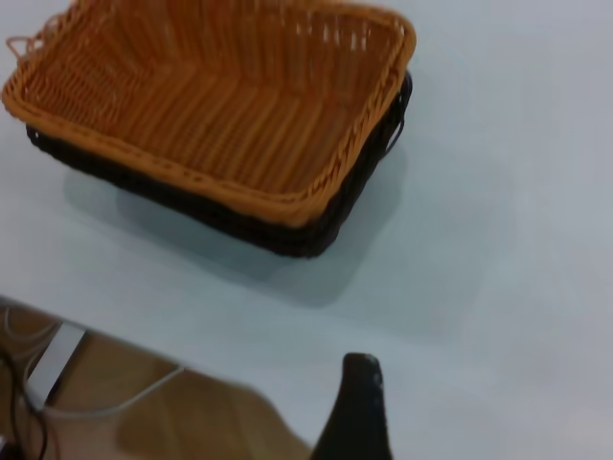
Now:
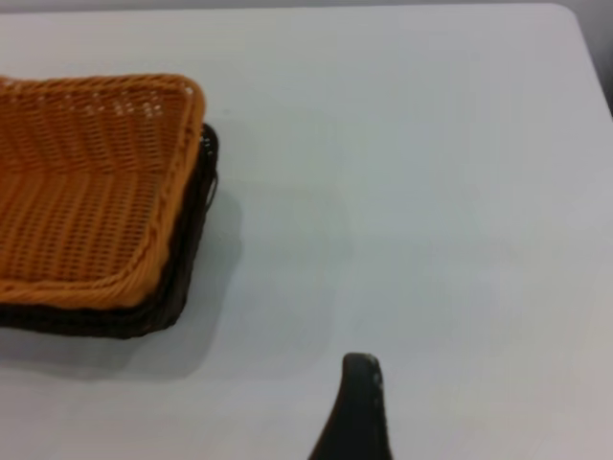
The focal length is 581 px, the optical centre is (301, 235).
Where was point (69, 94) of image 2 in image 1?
[284, 8]
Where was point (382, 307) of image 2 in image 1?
[531, 299]
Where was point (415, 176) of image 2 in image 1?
[604, 174]
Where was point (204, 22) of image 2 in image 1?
out of view
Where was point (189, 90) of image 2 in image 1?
[401, 30]
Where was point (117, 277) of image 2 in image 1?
[296, 196]
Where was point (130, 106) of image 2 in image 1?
[338, 34]
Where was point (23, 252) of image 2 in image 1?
[205, 150]
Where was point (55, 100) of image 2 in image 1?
[269, 10]
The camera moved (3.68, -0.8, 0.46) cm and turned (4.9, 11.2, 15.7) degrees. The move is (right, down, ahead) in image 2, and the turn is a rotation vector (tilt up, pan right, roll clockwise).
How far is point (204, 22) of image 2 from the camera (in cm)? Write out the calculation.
Match in image 1: out of view, so can't triangulate
Depth by eye ≈ 75.6 cm
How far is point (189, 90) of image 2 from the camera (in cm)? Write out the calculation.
Match in image 1: (401, 30)
Lens distortion: small
Without the rotation = (401, 30) rotated by (-4.9, -11.2, -15.7) degrees = (236, 81)
Shift in x = 236 - 189 = 47 px
Pixels from centre = 236 - 301 = -65 px
Depth = (focal length * move right - pixels from centre * move ahead) / shift = (581 * 3.68 - (-65) * 0.46) / 47 = (2138.08 - (-29.9)) / 47 = 2167.98 / 47 = 46.1 cm
